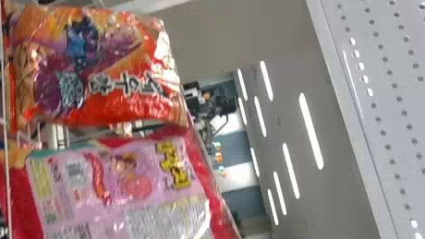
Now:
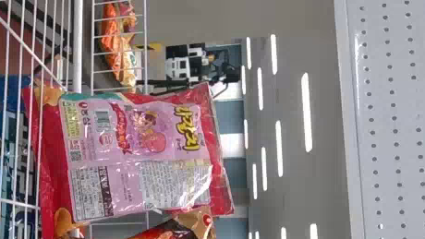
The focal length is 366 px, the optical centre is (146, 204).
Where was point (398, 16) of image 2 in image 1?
[381, 6]
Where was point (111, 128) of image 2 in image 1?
[86, 180]
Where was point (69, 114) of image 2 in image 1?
[38, 174]
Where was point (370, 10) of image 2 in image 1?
[348, 7]
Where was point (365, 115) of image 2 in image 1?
[370, 116]
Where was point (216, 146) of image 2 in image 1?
[210, 178]
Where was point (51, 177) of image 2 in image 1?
out of view
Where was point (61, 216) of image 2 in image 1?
out of view
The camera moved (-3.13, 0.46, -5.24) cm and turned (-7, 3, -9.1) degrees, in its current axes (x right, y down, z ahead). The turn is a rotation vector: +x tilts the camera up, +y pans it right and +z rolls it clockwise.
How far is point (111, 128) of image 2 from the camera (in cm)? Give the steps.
Same point in image 1: (86, 180)
Lens distortion: small
Corrected for the turn = (86, 180) rotated by (7, -3, 9.1) degrees = (73, 123)
Shift in x = 73 - 111 = -38 px
Pixels from centre = 73 - 146 = -73 px
Depth = (focal length * move right - pixels from centre * move ahead) / shift = (366 * (-3.13) - (-73) * (-5.24)) / (-38) = (-1145.58 - 382.52) / (-38) = -1528.1 / (-38) = 40.2 cm
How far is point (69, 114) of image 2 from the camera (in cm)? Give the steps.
Same point in image 1: (38, 174)
Lens distortion: small
Corrected for the turn = (38, 174) rotated by (7, -3, 9.1) degrees = (24, 109)
Shift in x = 24 - 69 = -45 px
Pixels from centre = 24 - 146 = -122 px
Depth = (focal length * move right - pixels from centre * move ahead) / shift = (366 * (-3.13) - (-122) * (-5.24)) / (-45) = (-1145.58 - 639.28) / (-45) = -1784.86 / (-45) = 39.7 cm
